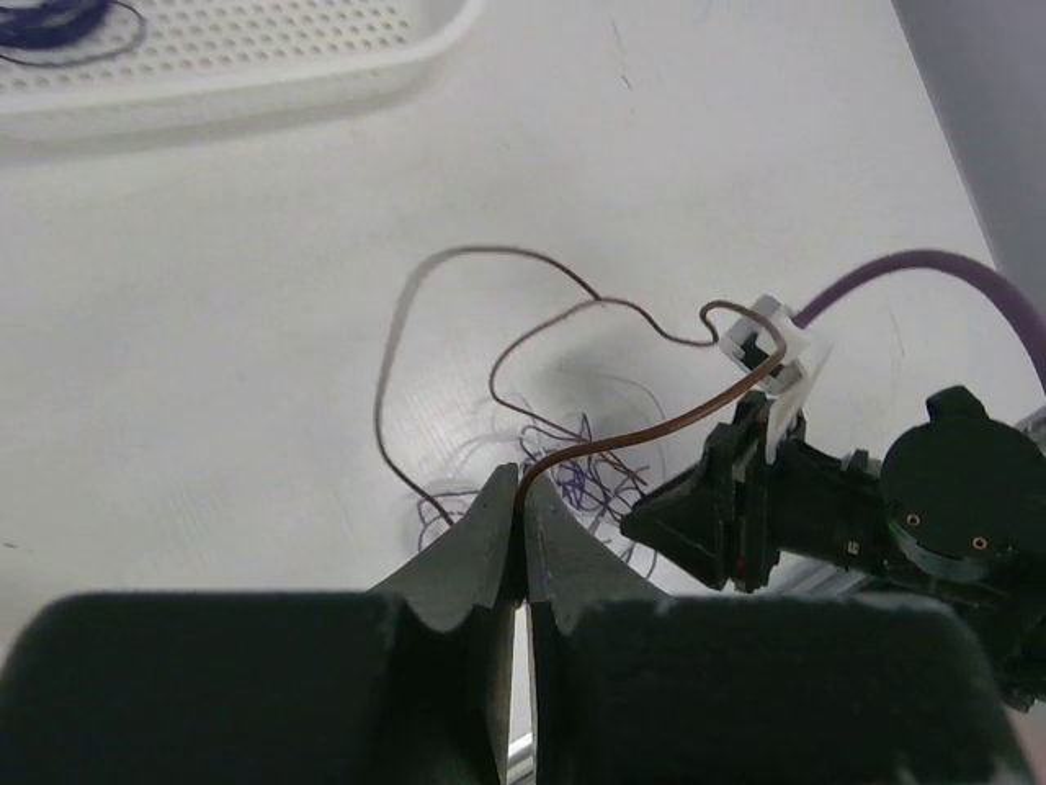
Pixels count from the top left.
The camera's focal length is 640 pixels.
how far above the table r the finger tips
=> 12.2 inches
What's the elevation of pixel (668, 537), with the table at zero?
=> 3.7 inches
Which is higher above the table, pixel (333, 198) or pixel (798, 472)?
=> pixel (798, 472)
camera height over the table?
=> 17.9 inches
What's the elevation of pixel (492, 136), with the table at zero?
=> 0.0 inches
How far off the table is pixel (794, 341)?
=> 7.6 inches
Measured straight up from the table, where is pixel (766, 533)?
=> 6.2 inches
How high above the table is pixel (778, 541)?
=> 6.1 inches
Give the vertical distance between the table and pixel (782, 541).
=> 6.2 inches
